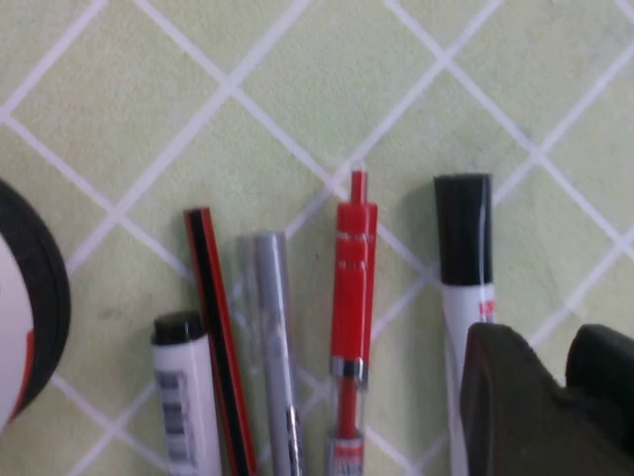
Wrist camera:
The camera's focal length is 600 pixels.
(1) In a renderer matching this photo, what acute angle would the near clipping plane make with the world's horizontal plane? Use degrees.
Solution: 8
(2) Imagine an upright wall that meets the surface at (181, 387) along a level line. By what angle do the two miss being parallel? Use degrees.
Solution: 83
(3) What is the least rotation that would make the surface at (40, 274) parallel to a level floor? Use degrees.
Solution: 89
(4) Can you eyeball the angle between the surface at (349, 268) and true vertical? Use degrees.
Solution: 67
